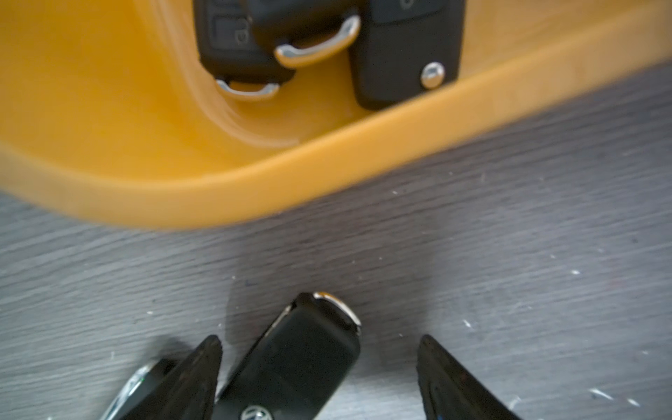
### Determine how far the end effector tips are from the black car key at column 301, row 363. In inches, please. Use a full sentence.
The separation between the fingertips and the black car key at column 301, row 363 measures 0.7 inches.

